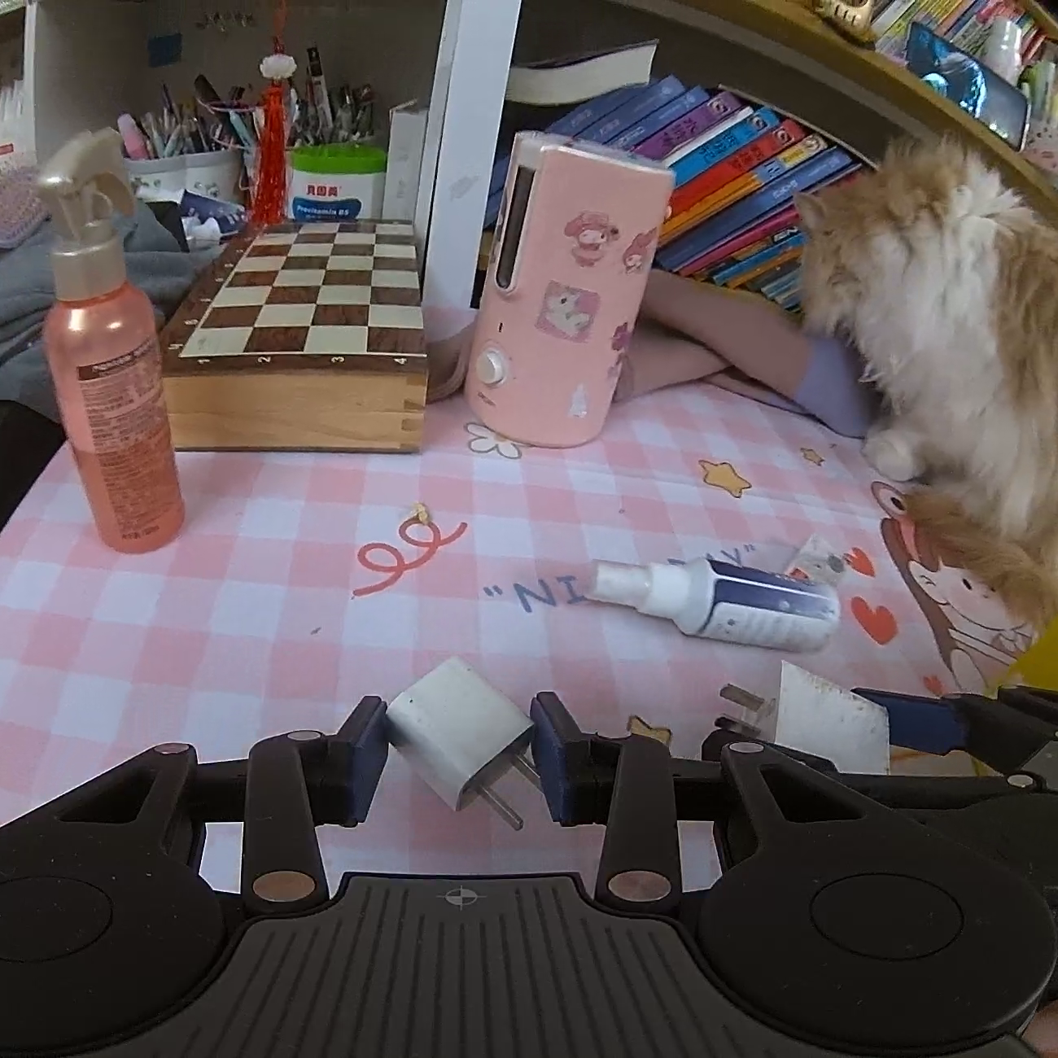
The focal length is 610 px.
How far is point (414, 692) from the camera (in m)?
0.14
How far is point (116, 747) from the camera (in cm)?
18.0
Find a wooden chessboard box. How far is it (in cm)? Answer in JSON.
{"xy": [300, 343], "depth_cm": 28.7}
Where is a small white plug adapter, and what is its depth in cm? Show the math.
Location: (459, 731)
Edge pixels: (434, 791), (509, 700)
Size in the image = sqrt((509 - 434)**2 + (791 - 700)**2) = 118 px
Real size ~ 2.8 cm
Distance = focal length * real size / size in the image = 610 * 2.8 / 118 = 14.5 cm
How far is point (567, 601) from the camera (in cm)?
25.9
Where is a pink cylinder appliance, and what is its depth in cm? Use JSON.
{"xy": [565, 302], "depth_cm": 27.3}
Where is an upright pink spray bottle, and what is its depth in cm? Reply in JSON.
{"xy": [109, 367], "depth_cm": 17.9}
